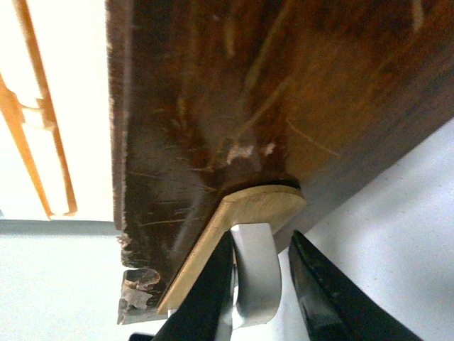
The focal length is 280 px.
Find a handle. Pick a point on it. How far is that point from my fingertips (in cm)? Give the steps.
Where the fingertips would meet: pixel (249, 237), depth: about 10.0 cm
Handle: pixel (255, 273), depth: about 8.9 cm
Forward = object depth - fingertip depth = 8.9 - 10.0 = -1.1 cm
Right of the fingertips: about 0.1 cm
Down from the fingertips: about 0.9 cm
Straight-line distance = sqrt(forward^2 + right^2 + down^2) = sqrt((-1.1)^2 + 0.1^2 + 0.9^2) = 1.4 cm
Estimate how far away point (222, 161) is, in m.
0.07
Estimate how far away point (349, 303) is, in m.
0.07
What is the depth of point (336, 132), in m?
0.07
